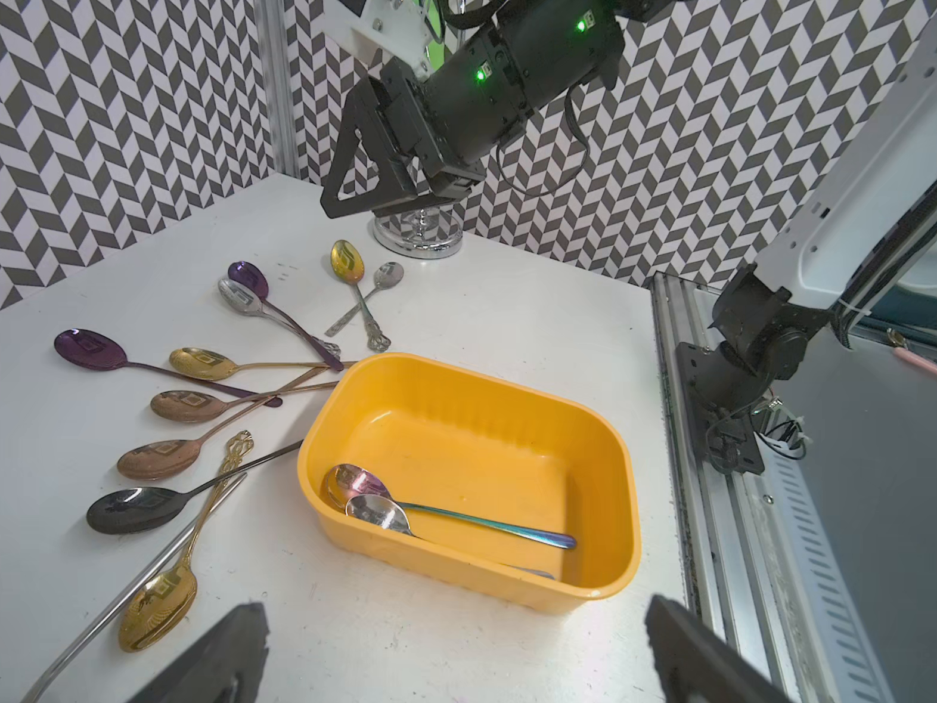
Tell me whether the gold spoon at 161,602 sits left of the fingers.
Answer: yes
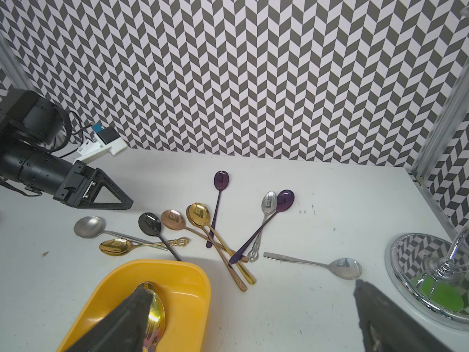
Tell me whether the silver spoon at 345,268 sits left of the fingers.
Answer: no
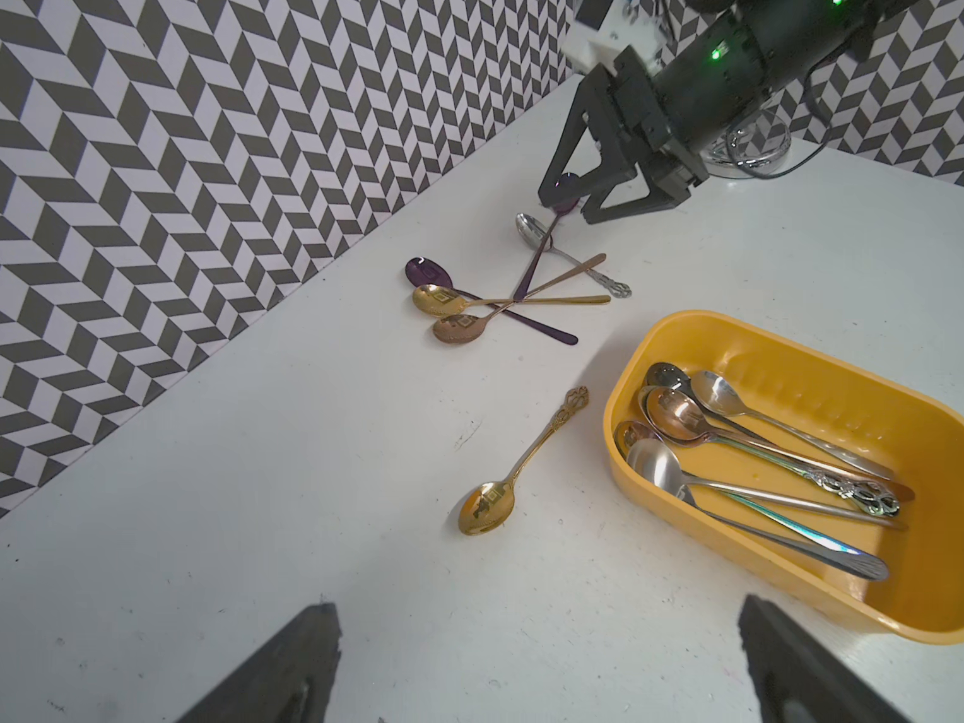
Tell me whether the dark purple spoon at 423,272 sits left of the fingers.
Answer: yes
